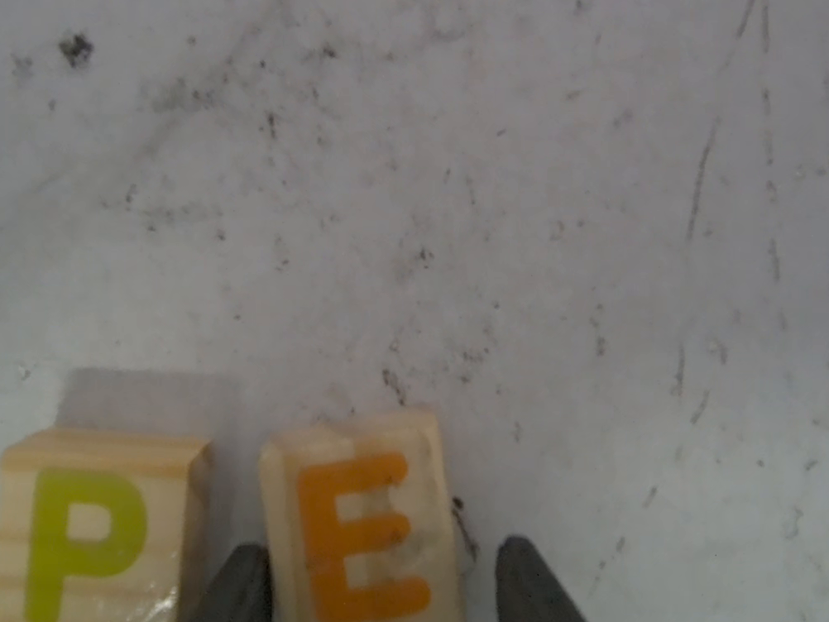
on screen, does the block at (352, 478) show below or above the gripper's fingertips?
Above.
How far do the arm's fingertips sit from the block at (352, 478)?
1.9 centimeters.
